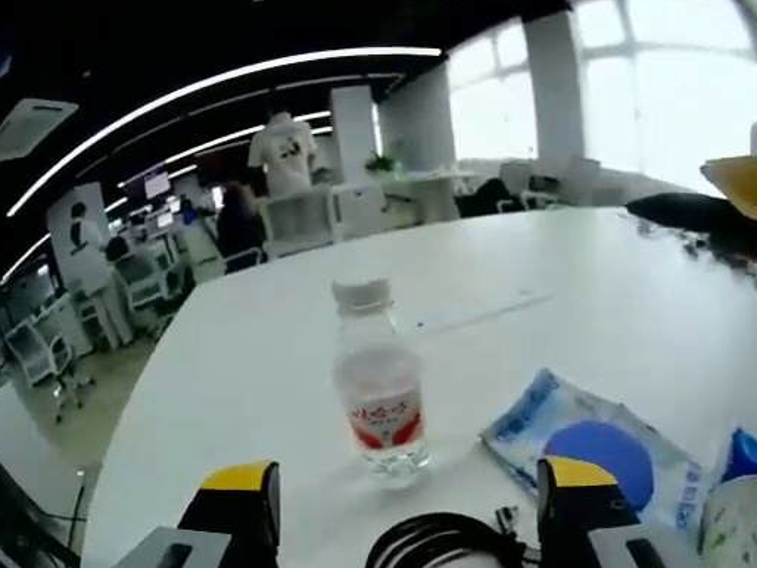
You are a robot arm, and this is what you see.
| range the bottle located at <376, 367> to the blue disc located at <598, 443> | 8.2 inches |
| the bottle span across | 1.9 inches |
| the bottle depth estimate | 6.9 inches |
